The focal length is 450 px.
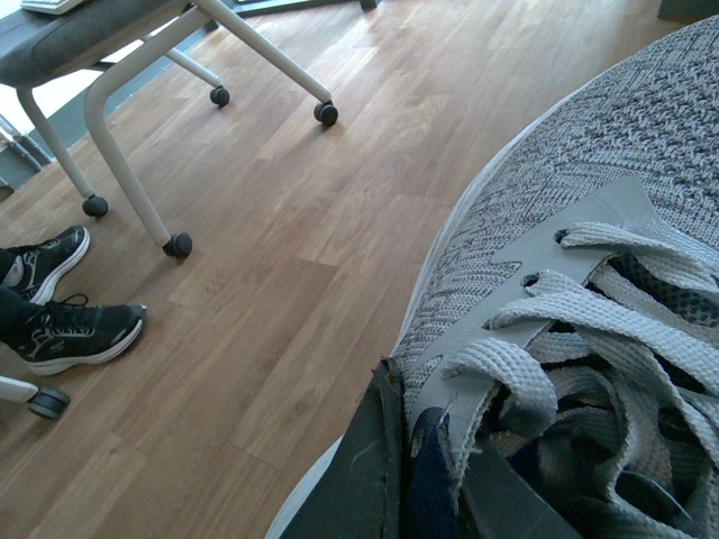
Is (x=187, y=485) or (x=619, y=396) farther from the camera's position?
(x=187, y=485)

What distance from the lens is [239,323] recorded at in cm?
77.4

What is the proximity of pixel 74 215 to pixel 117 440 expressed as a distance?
2.460 feet

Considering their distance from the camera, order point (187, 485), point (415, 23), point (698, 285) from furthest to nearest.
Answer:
1. point (415, 23)
2. point (187, 485)
3. point (698, 285)

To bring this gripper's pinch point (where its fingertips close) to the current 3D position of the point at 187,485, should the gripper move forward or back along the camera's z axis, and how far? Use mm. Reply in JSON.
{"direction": "forward", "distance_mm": 514}

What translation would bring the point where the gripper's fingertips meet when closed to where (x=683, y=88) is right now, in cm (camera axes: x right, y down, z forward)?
(8.0, -7.3, 2.0)

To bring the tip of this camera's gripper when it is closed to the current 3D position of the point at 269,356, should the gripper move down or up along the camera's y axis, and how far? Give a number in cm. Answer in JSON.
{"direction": "down", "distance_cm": 10.5}

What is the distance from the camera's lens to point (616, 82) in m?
0.136

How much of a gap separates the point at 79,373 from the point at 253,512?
1.622 ft

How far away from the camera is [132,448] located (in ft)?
2.269

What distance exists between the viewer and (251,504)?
56.9 centimetres

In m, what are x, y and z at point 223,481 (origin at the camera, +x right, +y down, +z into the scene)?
(-0.183, 0.277, 0.602)

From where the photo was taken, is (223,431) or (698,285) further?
(223,431)

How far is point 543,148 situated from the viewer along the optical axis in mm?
130

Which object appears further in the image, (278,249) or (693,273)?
(278,249)

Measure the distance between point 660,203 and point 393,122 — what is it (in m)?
0.956

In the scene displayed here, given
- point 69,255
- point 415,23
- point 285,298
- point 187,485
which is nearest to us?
point 187,485

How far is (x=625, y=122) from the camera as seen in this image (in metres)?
0.123

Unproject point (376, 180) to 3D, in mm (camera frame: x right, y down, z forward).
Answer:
(36, -191, 897)

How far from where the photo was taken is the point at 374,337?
2.169 ft

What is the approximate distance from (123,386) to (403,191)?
2.016ft

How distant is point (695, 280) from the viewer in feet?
0.278

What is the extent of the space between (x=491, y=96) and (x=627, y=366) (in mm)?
975

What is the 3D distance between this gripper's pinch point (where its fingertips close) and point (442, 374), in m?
0.021

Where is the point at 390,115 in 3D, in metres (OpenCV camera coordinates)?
(0.072, -0.367, 1.022)

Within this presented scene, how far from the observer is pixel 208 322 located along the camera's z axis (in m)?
0.801

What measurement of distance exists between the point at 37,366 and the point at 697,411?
976 millimetres
